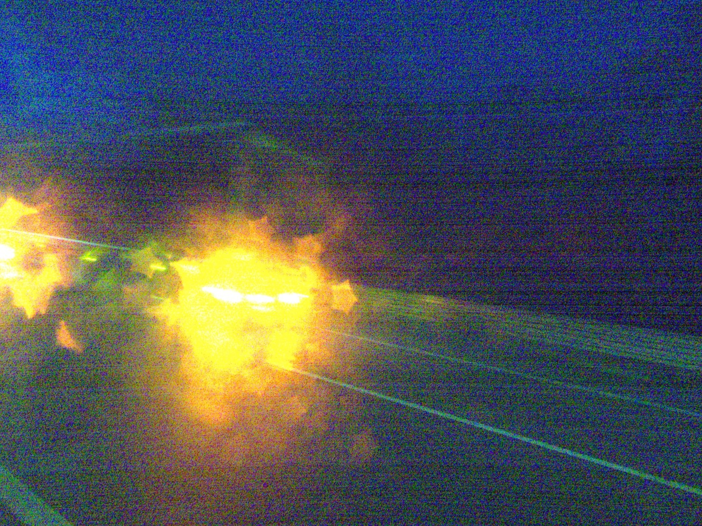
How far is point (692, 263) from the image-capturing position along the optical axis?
1845 centimetres

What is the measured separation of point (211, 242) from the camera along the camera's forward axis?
8.74 meters

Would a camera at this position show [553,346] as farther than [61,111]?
No

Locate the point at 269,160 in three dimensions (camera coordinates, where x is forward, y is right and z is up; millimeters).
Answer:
(8036, -1483, 1790)

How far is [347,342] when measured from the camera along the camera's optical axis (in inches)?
359

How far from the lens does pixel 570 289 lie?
18.2 meters

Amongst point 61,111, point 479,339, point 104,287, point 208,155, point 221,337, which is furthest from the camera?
point 61,111

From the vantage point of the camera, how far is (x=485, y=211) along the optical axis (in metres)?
25.1

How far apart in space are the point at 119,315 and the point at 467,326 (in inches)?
341

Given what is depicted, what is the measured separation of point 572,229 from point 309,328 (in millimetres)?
17634

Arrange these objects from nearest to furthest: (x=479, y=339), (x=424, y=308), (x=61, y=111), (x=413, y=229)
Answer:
(x=479, y=339) < (x=424, y=308) < (x=61, y=111) < (x=413, y=229)

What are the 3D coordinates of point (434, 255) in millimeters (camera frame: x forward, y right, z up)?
(23113, 4475, 403)

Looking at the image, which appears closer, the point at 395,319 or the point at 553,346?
the point at 553,346

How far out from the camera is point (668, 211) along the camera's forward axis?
18.4 m

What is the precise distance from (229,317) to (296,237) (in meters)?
2.56

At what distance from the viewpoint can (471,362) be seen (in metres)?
8.61

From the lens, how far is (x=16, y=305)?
8.62 m

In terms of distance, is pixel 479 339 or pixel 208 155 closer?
pixel 208 155

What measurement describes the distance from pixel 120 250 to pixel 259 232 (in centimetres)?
456

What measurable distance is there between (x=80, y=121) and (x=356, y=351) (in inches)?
729

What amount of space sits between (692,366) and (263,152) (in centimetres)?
1022

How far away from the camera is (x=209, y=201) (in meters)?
8.92

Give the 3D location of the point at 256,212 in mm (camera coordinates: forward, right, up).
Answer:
(8085, -1733, 889)
